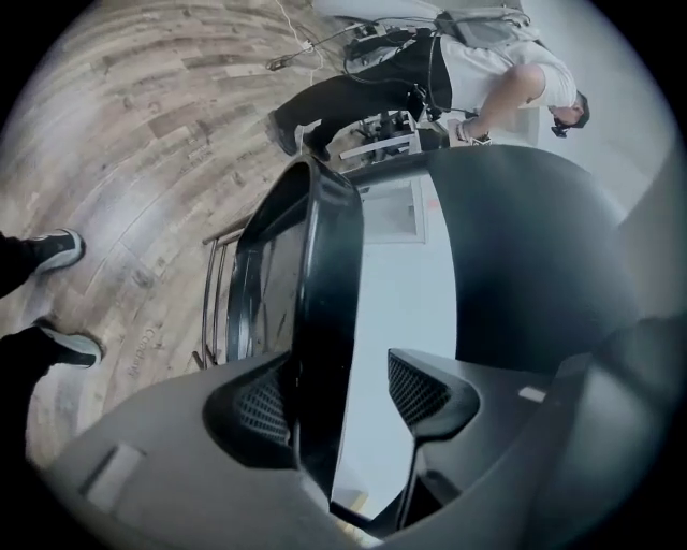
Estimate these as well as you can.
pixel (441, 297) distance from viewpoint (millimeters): 818
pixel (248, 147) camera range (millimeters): 647
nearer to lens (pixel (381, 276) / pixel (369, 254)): pixel (381, 276)
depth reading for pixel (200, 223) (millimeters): 516
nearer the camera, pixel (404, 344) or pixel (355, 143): pixel (404, 344)
